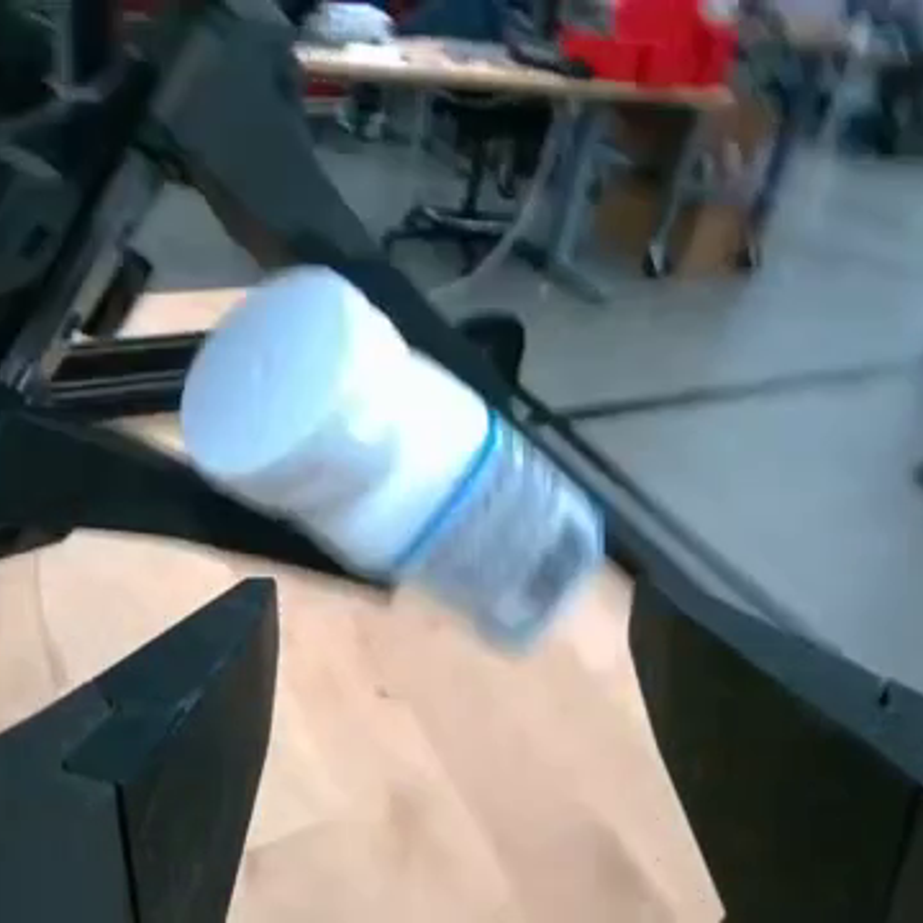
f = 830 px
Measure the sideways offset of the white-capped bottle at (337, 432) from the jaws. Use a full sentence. The off-center distance of the white-capped bottle at (337, 432) from the gripper centerline is 16mm left.
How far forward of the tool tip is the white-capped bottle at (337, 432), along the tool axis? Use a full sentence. In the pointing direction, the distance still to close between the jaws and the white-capped bottle at (337, 432) is 25mm.
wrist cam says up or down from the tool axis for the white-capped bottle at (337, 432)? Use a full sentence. As shown by the wrist cam, the gripper reaches the white-capped bottle at (337, 432) in aim by moving up.
